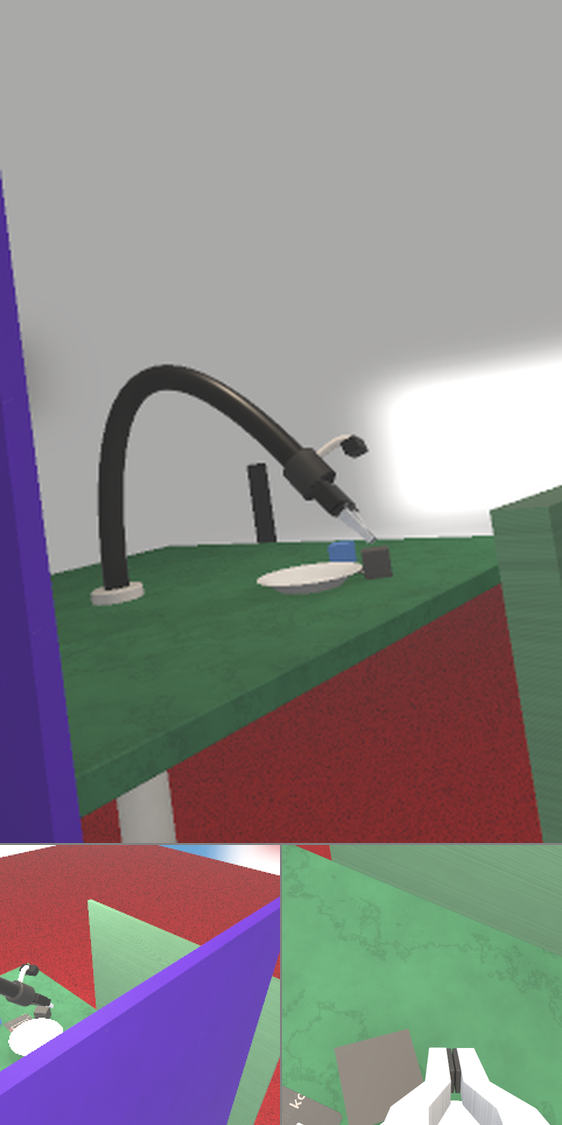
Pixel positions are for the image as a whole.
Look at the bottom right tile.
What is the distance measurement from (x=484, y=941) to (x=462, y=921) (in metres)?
0.027

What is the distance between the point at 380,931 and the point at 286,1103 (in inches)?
5.55

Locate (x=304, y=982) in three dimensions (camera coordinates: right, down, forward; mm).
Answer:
(-87, -2, 191)

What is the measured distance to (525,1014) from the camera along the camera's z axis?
21.6 cm

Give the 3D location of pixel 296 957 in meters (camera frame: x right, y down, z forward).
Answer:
(-0.096, -0.021, 0.197)

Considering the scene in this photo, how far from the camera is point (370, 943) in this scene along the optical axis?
21.3cm

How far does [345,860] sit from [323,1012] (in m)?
0.673

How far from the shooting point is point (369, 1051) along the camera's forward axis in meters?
0.143

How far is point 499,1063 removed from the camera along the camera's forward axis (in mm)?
197

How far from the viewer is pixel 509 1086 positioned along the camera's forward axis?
193 millimetres

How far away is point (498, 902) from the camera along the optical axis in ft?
2.226

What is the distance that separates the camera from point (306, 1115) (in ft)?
0.529

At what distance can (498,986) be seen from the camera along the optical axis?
220 millimetres

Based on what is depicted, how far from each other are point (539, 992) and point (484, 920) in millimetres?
567
